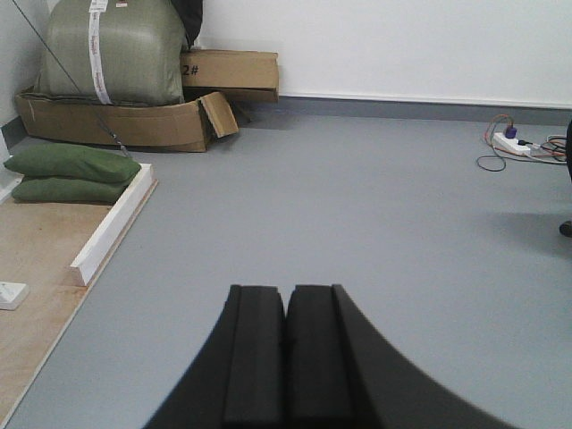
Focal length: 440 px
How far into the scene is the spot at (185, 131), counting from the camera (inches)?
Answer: Depth: 82.7 inches.
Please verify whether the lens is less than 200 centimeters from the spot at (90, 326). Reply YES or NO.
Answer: YES
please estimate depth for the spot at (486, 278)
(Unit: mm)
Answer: It's roughly 1456 millimeters from the lens.
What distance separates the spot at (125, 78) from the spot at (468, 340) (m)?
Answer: 1.684 meters or so.
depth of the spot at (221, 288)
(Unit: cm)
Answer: It's about 138.9 centimeters away.
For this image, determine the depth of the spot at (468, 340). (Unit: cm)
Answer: That's 124.1 centimeters.
